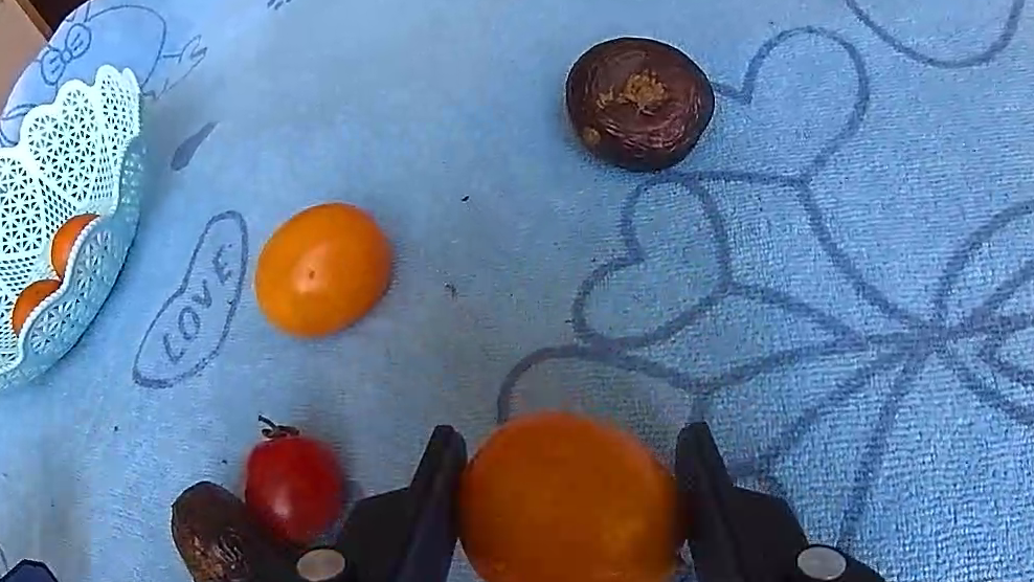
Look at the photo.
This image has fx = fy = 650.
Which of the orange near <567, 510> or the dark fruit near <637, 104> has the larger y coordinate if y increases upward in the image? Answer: The dark fruit
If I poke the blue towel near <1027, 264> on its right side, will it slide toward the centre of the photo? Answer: Yes
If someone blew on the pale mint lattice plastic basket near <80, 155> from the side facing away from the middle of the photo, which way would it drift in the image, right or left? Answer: Right
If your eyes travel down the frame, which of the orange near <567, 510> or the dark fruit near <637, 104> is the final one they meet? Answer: The orange
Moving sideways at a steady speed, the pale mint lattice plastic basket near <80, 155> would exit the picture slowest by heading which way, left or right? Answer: Right
